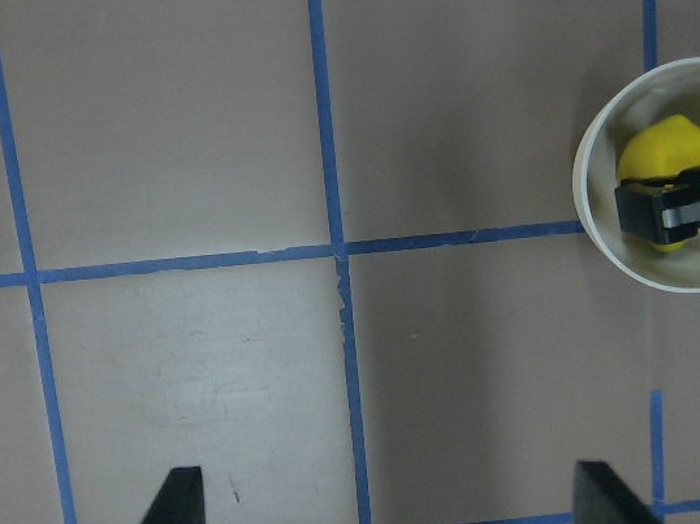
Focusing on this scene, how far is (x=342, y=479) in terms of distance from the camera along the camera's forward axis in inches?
19.26

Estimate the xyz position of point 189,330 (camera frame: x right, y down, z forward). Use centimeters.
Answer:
(-12.6, 5.4, 46.9)

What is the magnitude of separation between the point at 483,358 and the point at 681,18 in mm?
292

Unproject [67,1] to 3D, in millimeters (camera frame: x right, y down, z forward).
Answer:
(-206, -189, 433)

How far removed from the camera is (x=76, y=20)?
1.427 feet

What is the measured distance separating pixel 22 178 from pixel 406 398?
13.38 inches

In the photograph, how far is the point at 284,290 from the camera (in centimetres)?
46.7

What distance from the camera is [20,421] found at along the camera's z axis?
0.476 metres

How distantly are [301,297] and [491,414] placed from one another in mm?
178

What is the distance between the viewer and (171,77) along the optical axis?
443mm

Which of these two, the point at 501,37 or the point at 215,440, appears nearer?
the point at 501,37

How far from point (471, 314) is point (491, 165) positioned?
0.115m

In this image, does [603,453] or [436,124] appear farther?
[603,453]

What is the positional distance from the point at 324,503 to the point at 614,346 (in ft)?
0.866

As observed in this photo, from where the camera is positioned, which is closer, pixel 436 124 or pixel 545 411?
pixel 436 124

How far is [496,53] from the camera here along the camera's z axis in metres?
0.446

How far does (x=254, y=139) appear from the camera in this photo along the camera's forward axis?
451mm

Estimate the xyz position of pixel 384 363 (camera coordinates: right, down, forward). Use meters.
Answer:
(0.027, 0.080, 0.477)

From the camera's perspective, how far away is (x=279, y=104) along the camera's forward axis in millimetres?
448

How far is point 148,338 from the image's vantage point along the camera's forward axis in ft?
1.540

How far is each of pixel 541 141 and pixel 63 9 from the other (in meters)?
0.365
